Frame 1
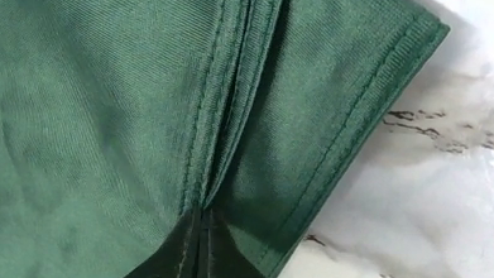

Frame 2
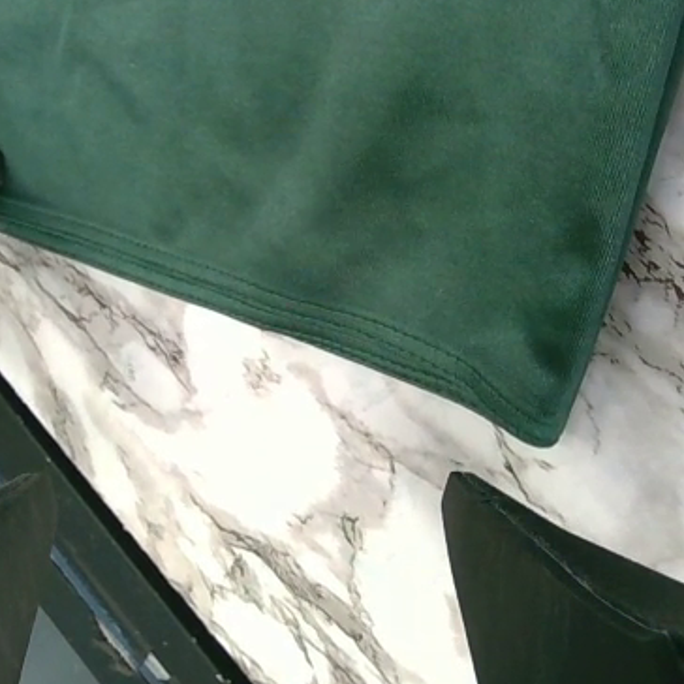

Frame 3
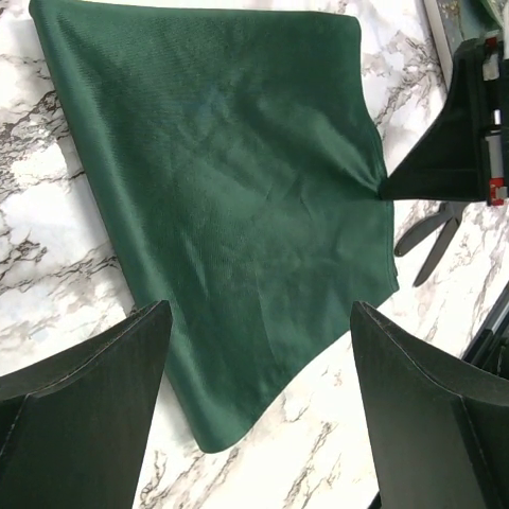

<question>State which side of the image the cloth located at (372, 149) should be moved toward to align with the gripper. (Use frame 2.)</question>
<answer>Left.</answer>
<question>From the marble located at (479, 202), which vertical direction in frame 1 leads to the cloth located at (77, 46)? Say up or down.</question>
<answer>Up.</answer>
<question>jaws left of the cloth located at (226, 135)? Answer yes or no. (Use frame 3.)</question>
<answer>No.</answer>
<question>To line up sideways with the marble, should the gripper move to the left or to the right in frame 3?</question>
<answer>Left.</answer>
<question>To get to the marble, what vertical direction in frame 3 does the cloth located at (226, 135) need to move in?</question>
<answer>Down.</answer>
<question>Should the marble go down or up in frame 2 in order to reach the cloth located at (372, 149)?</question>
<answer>Up.</answer>
